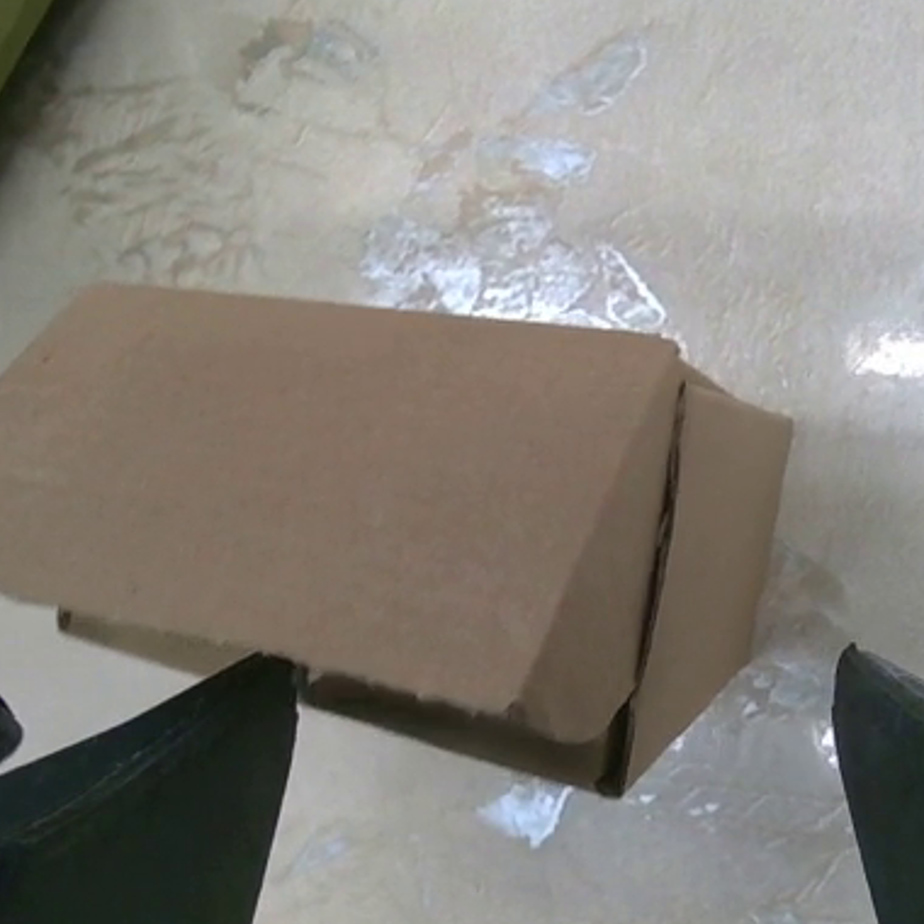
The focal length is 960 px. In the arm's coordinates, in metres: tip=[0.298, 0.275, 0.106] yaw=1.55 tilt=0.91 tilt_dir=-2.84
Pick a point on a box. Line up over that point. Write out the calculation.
Box: pixel (497, 528)
Where the gripper would land: (704, 620)
Gap right in the picture ~ 0.008 m, after correcting for the viewing angle (in raw pixels, the point is left of the landing spot)
Gap up in the picture ~ 0.022 m
Picture right, in the arm's axes = (cos(yaw), sin(yaw)) = (cos(1.55), sin(1.55)) = (0.021, 1.000)
Picture up, in the arm's axes = (-sin(yaw), cos(yaw)) = (-1.000, 0.021)
Move = gap right * picture right + gap up * picture up = 0.008 * (0.021, 1.000) + 0.022 * (-1.000, 0.021) = (-0.022, 0.008) m
Goal = tip + move = (0.298, 0.275) + (-0.022, 0.008) = (0.276, 0.283) m
Length of the move = sqrt((-0.022)**2 + 0.008**2) = 0.023 m
Lined up already (within 0.02 m)? 0.023 >= 0.02, so no
